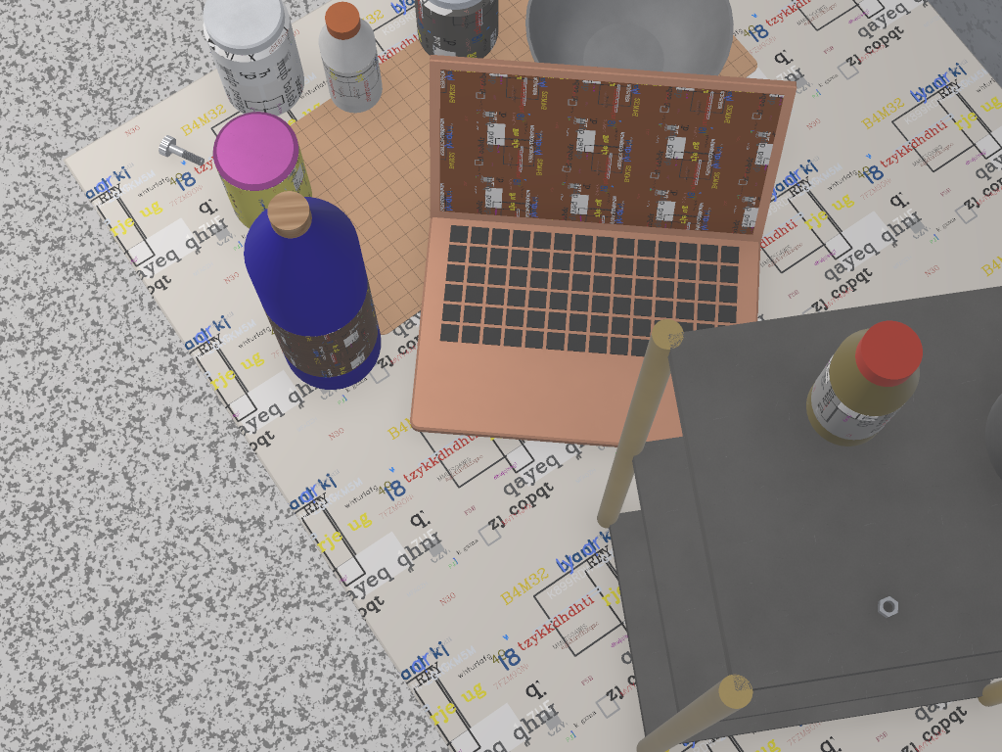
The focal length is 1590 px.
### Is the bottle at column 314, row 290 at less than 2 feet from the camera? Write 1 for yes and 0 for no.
0

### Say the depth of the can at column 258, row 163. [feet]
4.5

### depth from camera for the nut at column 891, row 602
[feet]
2.8

